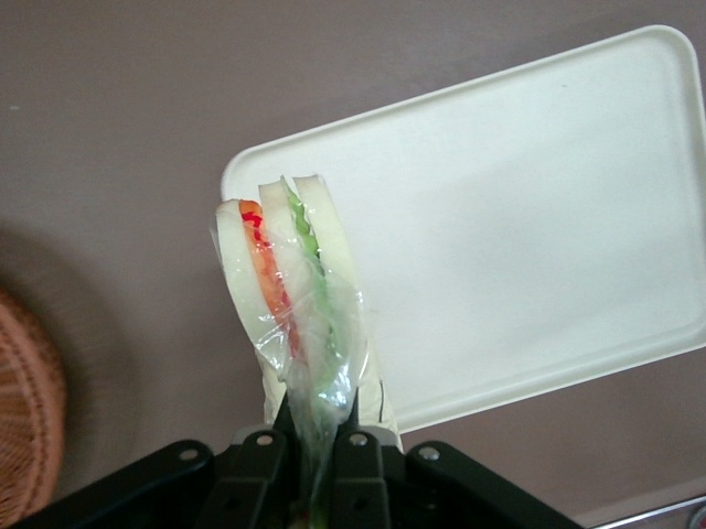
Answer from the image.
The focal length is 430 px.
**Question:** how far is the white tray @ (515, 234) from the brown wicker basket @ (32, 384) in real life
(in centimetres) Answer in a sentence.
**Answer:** It comes to 38.4 centimeters.

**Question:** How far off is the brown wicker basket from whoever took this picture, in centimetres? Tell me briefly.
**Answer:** 30.7 centimeters, roughly.

